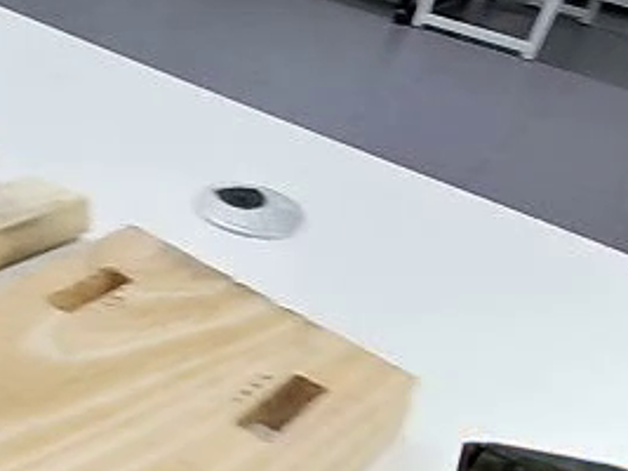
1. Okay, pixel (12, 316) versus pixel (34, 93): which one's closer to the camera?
It looks like pixel (12, 316) is nearer.
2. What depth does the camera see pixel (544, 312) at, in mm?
Close to 389 millimetres.
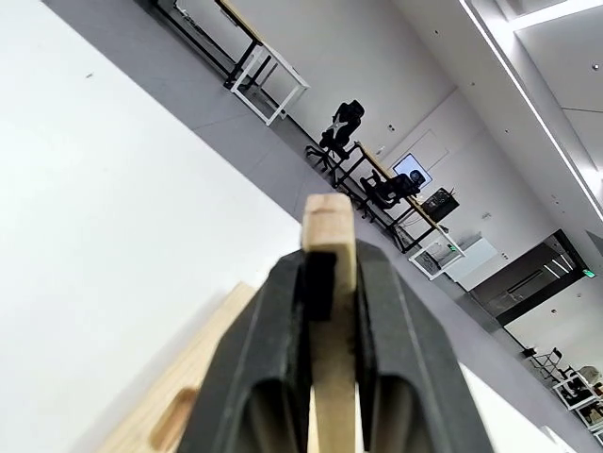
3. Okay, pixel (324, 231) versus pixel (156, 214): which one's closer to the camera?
It looks like pixel (324, 231) is nearer.
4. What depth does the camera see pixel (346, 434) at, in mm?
Close to 96 millimetres.
